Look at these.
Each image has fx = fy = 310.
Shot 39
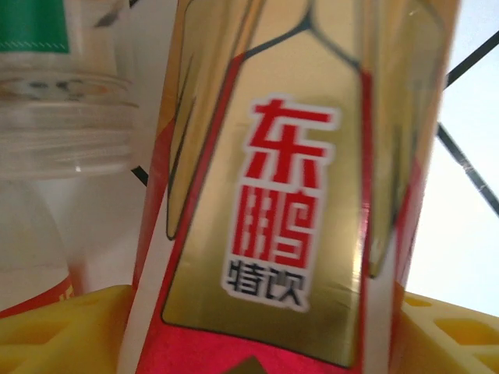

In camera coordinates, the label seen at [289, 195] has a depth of 2.4 inches.
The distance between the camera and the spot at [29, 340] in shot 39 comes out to 2.7 inches.
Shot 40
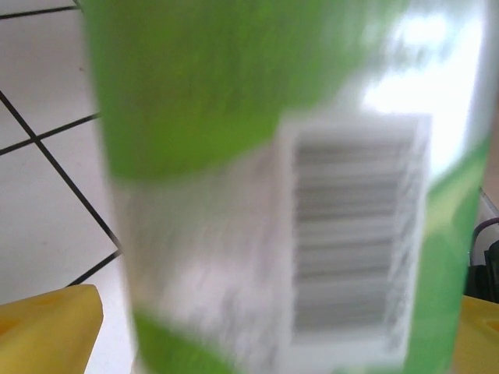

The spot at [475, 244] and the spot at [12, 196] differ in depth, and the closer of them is the spot at [12, 196].
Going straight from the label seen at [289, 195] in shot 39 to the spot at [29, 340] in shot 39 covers 2.6 inches.
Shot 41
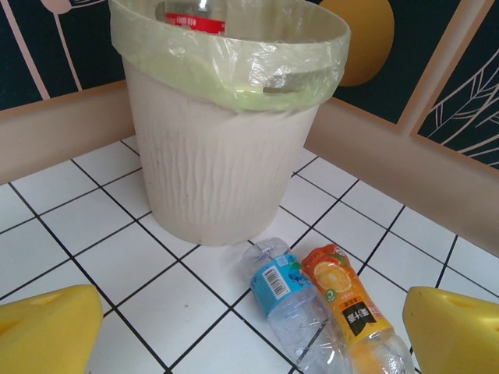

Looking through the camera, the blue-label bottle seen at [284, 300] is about 13.5 inches away.
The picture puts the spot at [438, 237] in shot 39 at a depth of 5.0 inches.
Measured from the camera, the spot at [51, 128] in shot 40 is 8.9 inches away.
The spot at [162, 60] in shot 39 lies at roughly 4.5 inches from the camera.
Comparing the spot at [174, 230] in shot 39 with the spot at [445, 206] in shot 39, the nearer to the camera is the spot at [174, 230] in shot 39.
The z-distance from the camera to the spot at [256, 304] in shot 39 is 2.4 inches.
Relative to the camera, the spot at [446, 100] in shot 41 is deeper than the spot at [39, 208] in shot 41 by 2.9 inches.
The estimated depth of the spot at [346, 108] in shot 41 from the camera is 26.0 inches.
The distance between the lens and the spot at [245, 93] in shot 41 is 10.8 inches.
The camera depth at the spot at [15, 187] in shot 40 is 7.9 inches.
